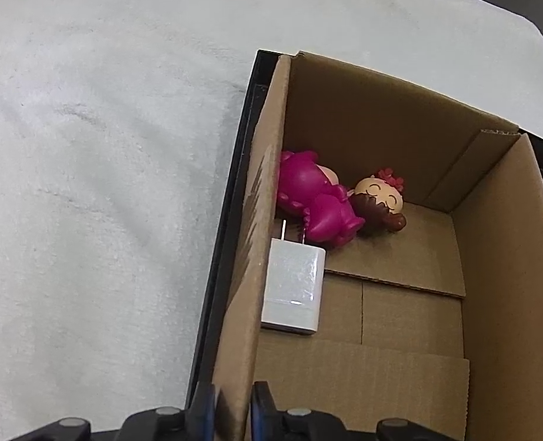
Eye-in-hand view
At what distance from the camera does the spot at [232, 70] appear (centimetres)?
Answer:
33.2cm, roughly.
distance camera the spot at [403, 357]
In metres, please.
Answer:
The spot at [403, 357] sits about 0.213m away.
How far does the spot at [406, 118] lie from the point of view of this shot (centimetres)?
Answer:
I'd estimate 22.2cm.
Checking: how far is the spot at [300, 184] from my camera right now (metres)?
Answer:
That's 0.230m.
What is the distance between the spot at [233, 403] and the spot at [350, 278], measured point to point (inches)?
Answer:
My estimate is 5.2in.
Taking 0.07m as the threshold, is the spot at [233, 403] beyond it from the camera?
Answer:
Yes.
